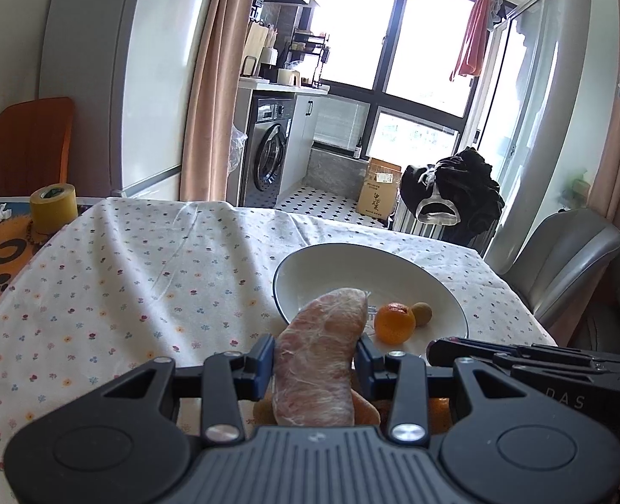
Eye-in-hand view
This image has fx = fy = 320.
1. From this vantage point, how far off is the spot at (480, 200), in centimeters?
110.7
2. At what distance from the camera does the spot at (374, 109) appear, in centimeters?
257.9
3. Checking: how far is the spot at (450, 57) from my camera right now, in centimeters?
210.3
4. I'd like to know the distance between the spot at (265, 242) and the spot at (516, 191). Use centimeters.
119.7
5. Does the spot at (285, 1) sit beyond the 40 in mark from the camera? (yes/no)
yes
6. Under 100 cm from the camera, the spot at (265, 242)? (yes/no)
yes
